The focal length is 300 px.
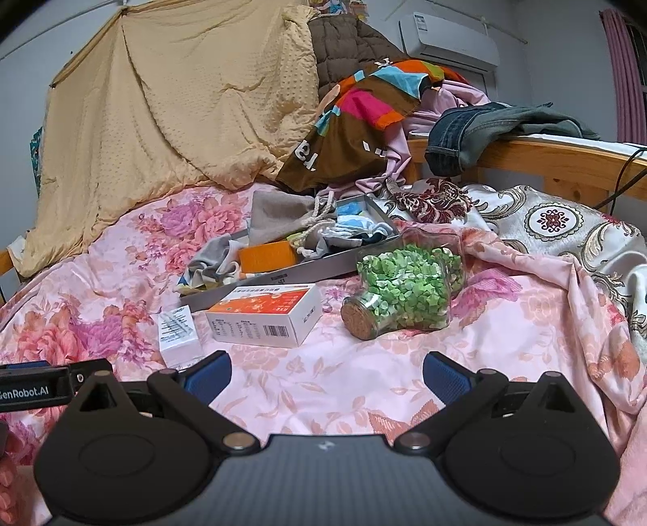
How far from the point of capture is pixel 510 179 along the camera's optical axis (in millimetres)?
434

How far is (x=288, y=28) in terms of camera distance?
759mm

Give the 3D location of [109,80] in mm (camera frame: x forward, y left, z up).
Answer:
(741, 865, 792)

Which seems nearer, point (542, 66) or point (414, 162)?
point (414, 162)

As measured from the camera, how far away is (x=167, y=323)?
14.59 inches

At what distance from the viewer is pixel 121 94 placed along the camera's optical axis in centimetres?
78.5

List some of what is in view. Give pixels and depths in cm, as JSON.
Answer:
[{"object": "white carton", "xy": [178, 328], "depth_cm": 35.5}, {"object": "orange-and-white box", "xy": [267, 316], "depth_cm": 32.5}, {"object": "grey tray", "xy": [324, 267], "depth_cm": 42.5}, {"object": "grey cloth", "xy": [218, 253], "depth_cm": 48.2}, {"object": "wooden rail", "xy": [566, 170], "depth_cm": 32.8}, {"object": "beige drawstring pouch", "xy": [283, 213], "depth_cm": 45.1}]

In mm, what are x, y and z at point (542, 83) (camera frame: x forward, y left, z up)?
(1749, -1961, 1804)

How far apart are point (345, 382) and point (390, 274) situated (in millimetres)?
148

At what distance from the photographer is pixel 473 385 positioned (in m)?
0.09

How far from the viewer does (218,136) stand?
920 mm

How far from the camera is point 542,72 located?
168.6 cm

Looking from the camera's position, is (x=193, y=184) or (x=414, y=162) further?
(x=193, y=184)

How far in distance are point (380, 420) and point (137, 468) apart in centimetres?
20.9

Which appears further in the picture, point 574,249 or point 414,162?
point 414,162

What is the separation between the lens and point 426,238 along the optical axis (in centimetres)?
37.7

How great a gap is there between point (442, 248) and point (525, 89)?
276.5cm

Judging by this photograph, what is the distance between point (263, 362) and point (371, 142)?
1.885 feet
